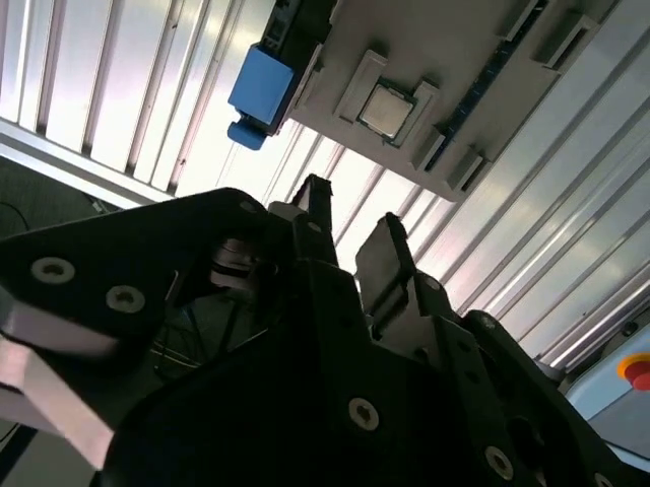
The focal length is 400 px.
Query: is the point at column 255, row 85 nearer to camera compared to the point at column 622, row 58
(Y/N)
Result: Y.
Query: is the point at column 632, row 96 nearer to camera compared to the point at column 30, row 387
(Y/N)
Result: N.
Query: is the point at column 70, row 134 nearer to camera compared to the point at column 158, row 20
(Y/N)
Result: N.
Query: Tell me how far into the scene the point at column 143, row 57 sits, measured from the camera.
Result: 31.6 cm.
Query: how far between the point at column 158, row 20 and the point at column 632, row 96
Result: 37.4 cm.
